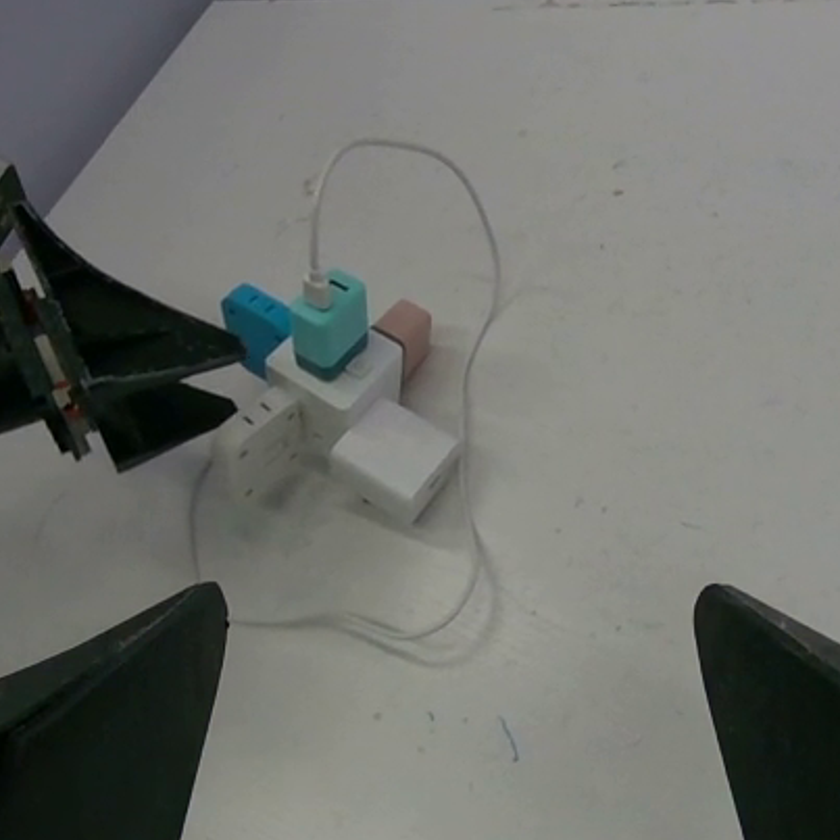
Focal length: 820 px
When pixel columns are numbered from the left, which object has the smaller column index, the white plug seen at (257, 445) or the white cube socket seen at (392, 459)?
the white plug
Explaining to a person looking back at the camera: is the white cube socket on their left or right relative to the white plug?
left
